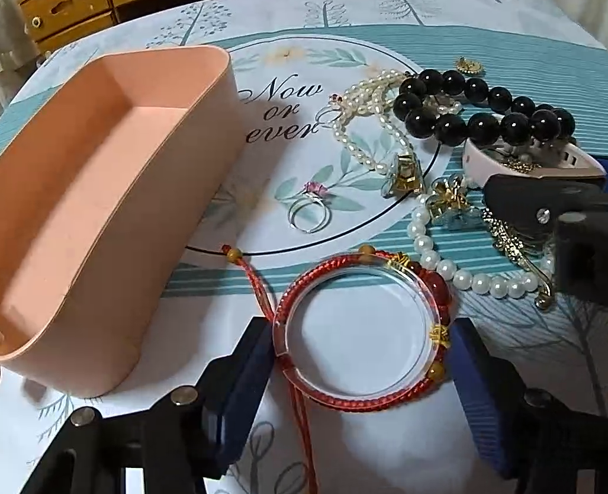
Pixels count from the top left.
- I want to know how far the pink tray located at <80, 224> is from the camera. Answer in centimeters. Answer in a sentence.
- The pink tray located at <80, 224> is at a depth of 17 centimeters.
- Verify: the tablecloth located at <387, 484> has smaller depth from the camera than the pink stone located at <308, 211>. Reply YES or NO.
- YES
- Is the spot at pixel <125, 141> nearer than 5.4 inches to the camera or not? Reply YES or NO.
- NO
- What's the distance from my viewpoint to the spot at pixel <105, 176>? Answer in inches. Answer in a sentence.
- The range from the camera to the spot at pixel <105, 176> is 7 inches.
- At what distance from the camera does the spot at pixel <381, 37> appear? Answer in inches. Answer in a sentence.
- The depth of the spot at pixel <381, 37> is 10 inches.
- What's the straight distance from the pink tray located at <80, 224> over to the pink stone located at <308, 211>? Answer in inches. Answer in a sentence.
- Measured point to point, the pink tray located at <80, 224> and the pink stone located at <308, 211> are 5 inches apart.
